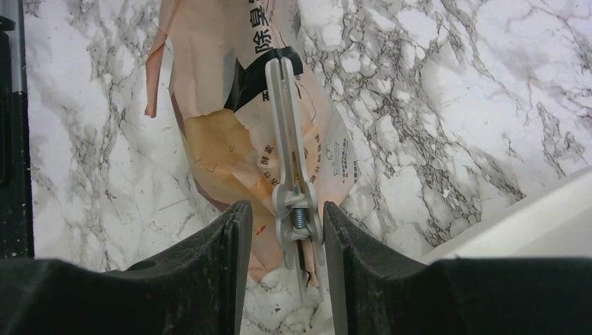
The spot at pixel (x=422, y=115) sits 32.3 centimeters from the camera.
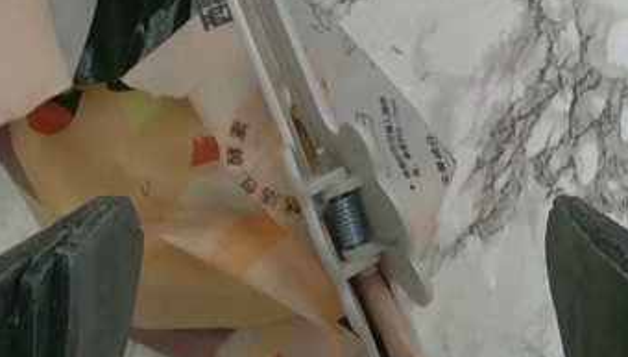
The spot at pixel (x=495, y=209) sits 33.9 centimeters from the camera.
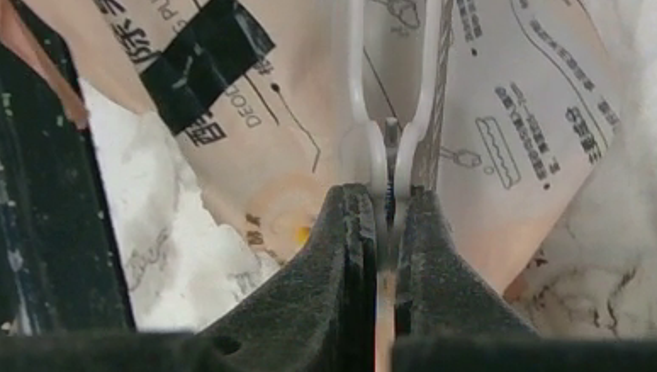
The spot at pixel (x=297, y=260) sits 10.5 centimeters from the camera.
